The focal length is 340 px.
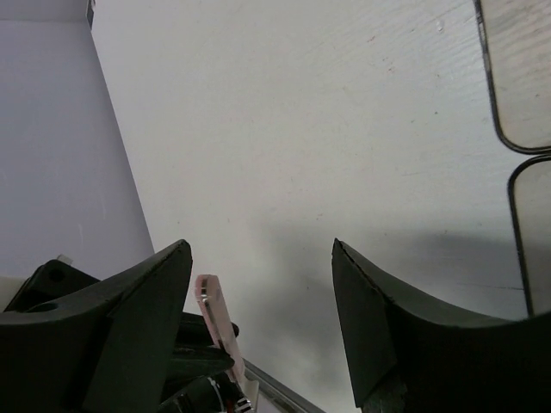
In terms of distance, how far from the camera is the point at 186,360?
18.8 centimetres

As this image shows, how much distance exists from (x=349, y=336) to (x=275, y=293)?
0.238 metres

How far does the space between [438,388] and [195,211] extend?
45.4 centimetres

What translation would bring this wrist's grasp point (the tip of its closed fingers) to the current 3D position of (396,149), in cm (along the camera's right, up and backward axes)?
(7.6, 5.2, -4.4)

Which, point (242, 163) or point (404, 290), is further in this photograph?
point (242, 163)

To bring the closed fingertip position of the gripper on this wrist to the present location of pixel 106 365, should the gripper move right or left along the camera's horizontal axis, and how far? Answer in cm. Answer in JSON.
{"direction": "left", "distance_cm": 3.2}

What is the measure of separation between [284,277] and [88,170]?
2.104 ft

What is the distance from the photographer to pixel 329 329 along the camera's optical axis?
11.48 inches

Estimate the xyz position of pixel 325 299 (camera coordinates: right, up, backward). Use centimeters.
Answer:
(4.2, -7.4, -28.4)

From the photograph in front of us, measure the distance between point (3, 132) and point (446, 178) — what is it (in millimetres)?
847

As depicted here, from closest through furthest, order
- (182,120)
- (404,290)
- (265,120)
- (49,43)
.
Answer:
(404,290), (265,120), (182,120), (49,43)

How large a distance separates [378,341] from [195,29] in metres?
0.365

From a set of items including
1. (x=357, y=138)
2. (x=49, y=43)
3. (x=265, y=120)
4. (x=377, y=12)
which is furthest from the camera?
(x=49, y=43)

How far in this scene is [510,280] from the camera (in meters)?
0.159

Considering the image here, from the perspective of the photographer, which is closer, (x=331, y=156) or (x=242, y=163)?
(x=331, y=156)

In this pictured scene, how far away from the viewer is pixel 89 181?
2.527 ft

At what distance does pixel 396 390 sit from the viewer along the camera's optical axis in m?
0.074

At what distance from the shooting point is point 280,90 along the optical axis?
0.870 ft

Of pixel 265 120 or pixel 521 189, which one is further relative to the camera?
pixel 265 120

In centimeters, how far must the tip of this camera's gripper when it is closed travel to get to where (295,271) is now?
16.7

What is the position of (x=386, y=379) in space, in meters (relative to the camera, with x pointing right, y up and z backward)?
(0.027, -0.040, -0.080)

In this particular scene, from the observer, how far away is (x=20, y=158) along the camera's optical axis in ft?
2.312

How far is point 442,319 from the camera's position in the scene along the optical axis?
67 mm

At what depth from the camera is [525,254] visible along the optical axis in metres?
0.151

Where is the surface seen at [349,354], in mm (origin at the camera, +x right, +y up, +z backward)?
(26, -51, -119)

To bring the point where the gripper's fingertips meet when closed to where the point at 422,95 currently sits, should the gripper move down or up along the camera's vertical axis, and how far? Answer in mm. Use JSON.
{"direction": "up", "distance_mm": 77}

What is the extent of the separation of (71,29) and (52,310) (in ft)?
3.006
